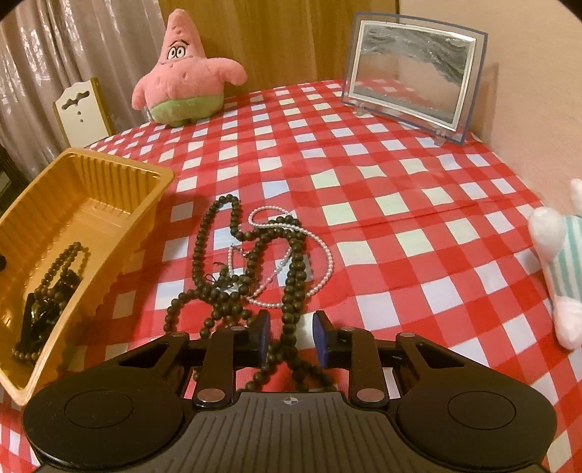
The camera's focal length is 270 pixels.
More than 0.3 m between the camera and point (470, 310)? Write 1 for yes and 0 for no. 0
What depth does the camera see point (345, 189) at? 0.278 m.
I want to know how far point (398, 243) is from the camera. 0.223 m.
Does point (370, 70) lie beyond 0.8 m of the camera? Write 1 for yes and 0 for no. 0
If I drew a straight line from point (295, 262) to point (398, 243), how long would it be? 0.091 m.
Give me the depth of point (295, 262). 0.217 m.
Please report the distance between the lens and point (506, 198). 0.241 m.
